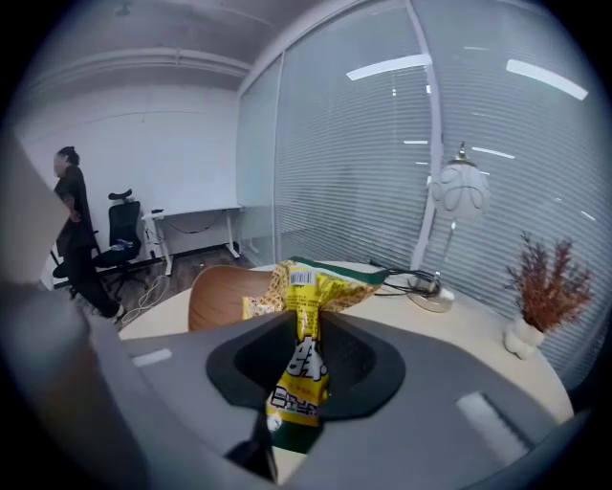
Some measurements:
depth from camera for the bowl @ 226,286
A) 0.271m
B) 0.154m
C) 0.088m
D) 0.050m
A)
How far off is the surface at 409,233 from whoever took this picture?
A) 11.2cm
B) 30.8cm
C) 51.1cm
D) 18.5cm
C)
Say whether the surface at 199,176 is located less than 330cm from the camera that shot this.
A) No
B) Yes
B)
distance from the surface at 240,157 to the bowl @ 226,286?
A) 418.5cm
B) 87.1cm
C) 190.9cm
C)
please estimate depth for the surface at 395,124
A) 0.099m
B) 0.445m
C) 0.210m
B)
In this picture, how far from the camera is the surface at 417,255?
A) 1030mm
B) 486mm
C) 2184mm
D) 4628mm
B)
